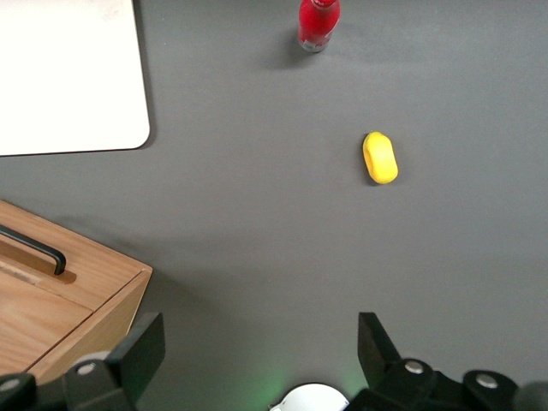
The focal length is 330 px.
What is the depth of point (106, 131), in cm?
55.7
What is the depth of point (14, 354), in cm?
35.6
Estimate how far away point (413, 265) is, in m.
0.607
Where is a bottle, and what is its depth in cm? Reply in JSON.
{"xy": [318, 14], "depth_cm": 38.4}
